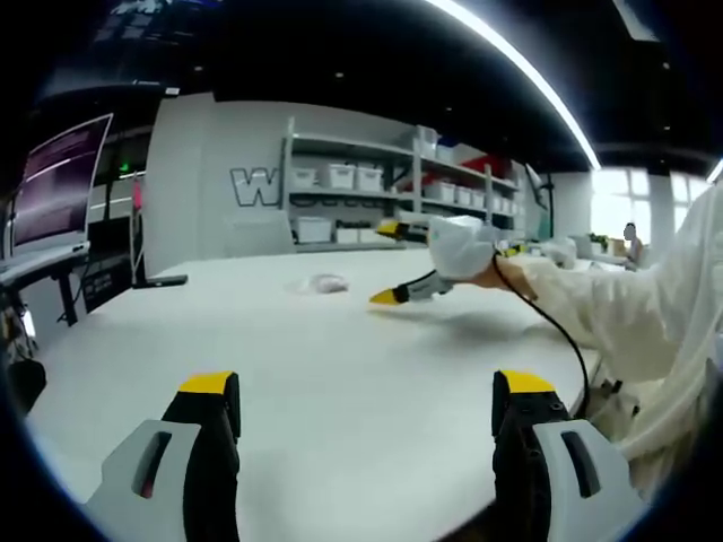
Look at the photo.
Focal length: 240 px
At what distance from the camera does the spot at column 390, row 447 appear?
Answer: 11.9 centimeters
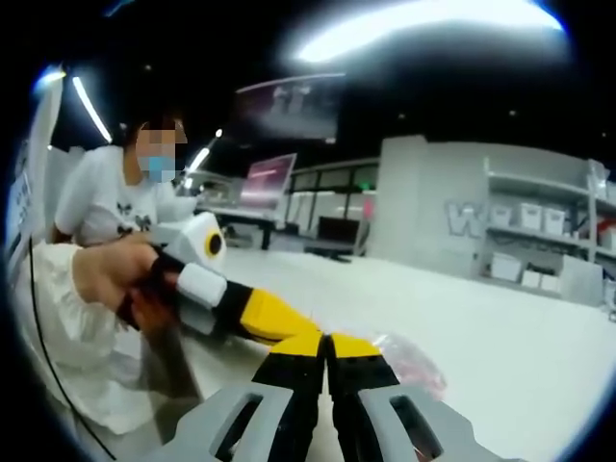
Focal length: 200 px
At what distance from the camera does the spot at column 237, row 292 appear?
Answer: 12.6 centimeters
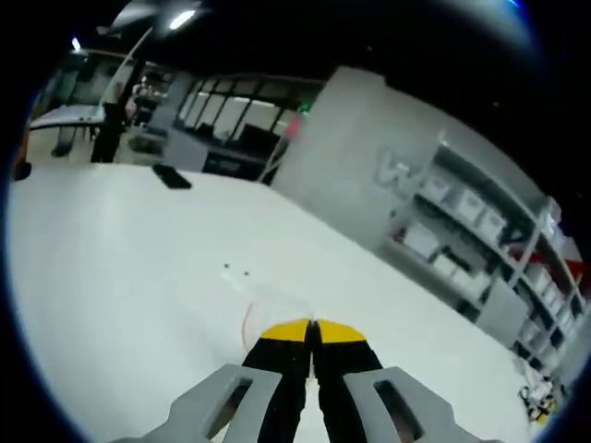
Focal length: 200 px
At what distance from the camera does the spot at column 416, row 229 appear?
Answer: 183.1 centimeters
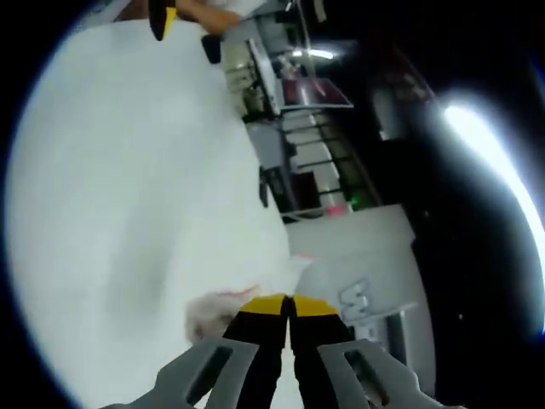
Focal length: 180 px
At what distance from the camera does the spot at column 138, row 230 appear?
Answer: 13.7 centimeters
